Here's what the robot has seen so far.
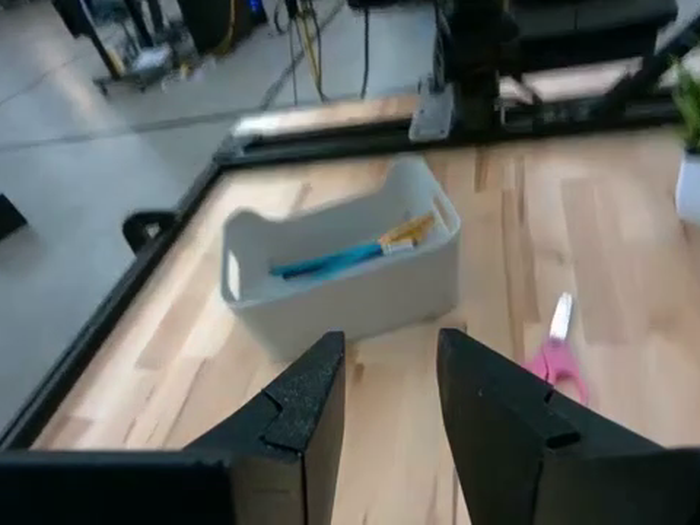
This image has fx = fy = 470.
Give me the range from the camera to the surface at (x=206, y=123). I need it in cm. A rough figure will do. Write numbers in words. three hundred fifty-nine centimetres
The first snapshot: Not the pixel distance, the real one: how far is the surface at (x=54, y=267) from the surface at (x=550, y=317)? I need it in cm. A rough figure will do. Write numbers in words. two hundred eighty-three centimetres
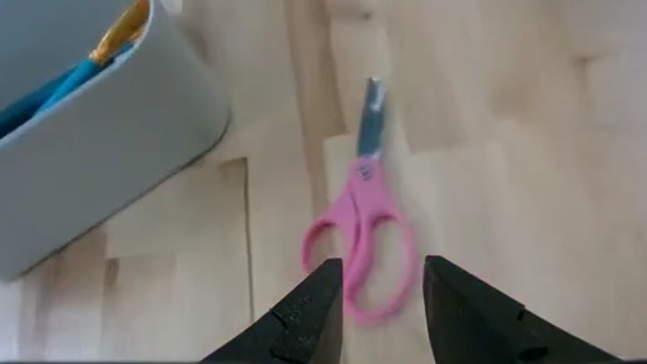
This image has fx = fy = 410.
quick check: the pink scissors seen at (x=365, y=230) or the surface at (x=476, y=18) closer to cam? the pink scissors seen at (x=365, y=230)
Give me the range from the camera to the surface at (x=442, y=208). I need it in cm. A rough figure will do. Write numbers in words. nineteen centimetres
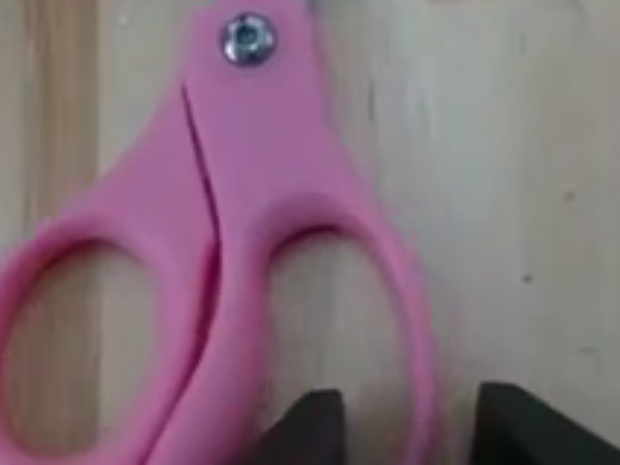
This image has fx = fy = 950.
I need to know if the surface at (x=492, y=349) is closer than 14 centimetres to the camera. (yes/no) yes
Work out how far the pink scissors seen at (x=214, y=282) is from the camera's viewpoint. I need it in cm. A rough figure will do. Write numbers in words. ten centimetres
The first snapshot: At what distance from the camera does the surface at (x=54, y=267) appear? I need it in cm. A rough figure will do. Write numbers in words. two hundred fifty-seven centimetres
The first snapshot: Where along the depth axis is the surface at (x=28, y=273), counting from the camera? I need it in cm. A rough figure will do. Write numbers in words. two hundred sixty centimetres
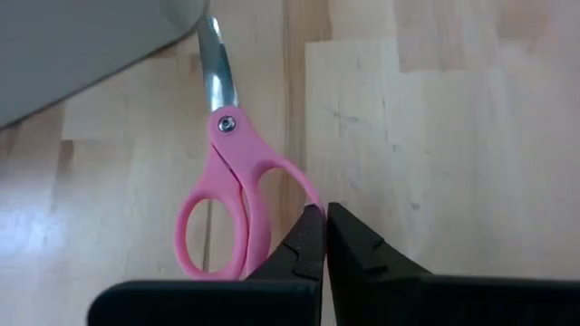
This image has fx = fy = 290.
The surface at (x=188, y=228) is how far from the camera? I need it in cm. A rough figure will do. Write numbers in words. thirteen centimetres
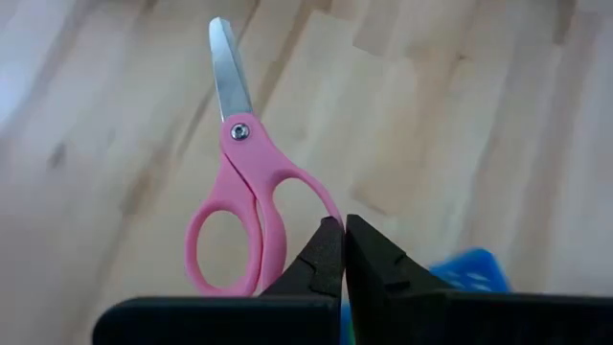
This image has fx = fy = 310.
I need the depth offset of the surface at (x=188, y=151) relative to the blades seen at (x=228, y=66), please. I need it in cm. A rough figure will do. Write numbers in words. eleven centimetres
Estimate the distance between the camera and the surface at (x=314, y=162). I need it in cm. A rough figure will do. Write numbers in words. twenty-four centimetres
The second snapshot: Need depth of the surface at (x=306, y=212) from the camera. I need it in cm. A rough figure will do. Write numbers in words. twenty-one centimetres
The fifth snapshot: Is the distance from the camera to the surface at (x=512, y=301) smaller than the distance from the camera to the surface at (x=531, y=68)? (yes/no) yes
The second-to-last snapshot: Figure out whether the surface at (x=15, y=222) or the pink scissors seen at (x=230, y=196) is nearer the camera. the pink scissors seen at (x=230, y=196)
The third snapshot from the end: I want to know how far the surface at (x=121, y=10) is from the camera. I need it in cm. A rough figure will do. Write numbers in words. eleven centimetres
